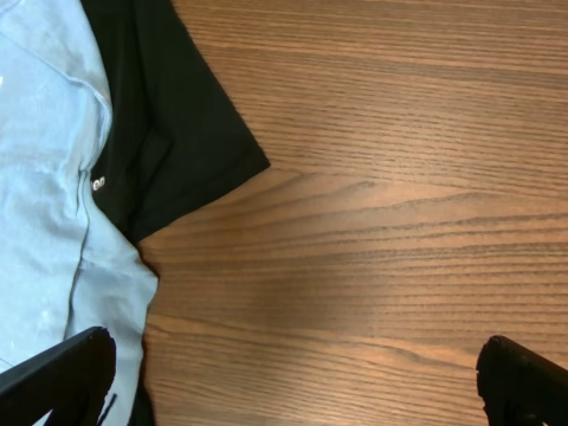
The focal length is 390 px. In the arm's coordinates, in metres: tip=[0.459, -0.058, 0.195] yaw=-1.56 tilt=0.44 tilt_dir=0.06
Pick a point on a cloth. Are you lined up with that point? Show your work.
Cloth: at (36, 271)
Where the gripper would land: (305, 254)
Gap right in the picture ≈ -0.187 m
Gap up in the picture ≈ -0.010 m
Picture right, in the arm's axes = (cos(yaw), sin(yaw)) = (cos(-1.56), sin(-1.56)) = (0.011, -1.000)
Picture up, in the arm's axes = (-sin(yaw), cos(yaw)) = (1.000, 0.011)
Move = gap right × picture right + gap up × picture up = -0.187 × (0.011, -1.000) + (-0.010) × (1.000, 0.011) = (-0.012, 0.187) m
New position = tip + move = (0.459, -0.058) + (-0.012, 0.187) = (0.447, 0.129) m
Length of the move = √((-0.012)² + 0.187²) = 0.187 m
Lined up (within 0.02 m)? 0.187 ≥ 0.02, so no
